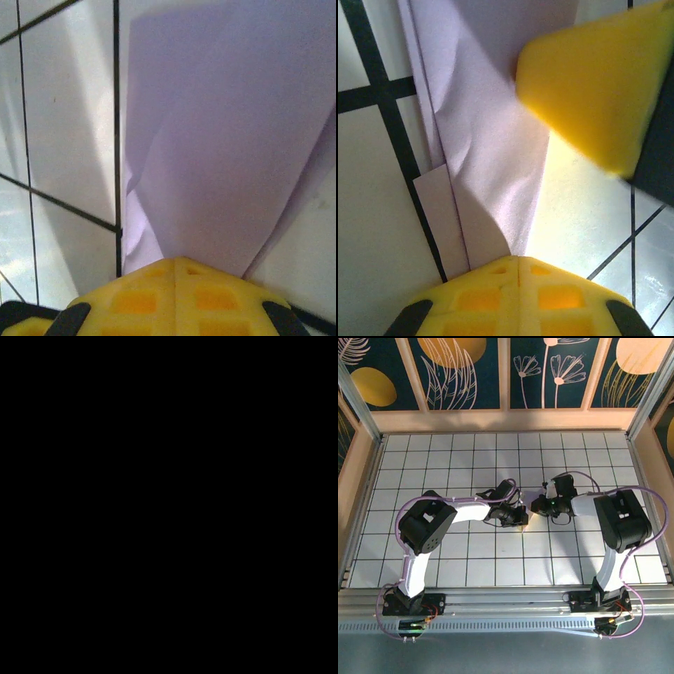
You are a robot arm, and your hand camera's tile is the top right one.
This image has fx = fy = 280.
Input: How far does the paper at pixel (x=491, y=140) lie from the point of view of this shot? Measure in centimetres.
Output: 7.9 cm
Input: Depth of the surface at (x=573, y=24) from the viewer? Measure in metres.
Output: 0.089 m
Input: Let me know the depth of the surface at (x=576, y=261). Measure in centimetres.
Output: 11.9 cm
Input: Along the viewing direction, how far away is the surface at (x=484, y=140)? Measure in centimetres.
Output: 7.7 cm
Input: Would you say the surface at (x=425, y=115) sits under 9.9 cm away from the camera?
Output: yes
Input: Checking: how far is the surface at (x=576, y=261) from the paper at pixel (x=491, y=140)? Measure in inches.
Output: 2.8 in
